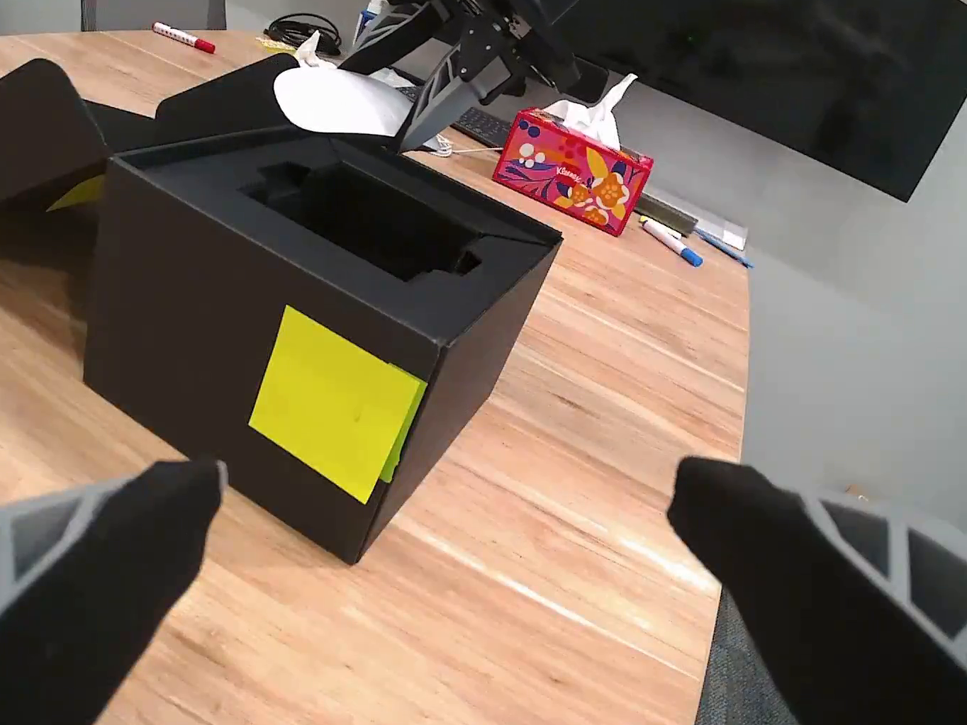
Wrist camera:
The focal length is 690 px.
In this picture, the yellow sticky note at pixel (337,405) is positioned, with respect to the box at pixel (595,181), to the left.
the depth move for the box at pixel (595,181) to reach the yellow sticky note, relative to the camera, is closer
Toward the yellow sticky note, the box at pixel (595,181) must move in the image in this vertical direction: down.
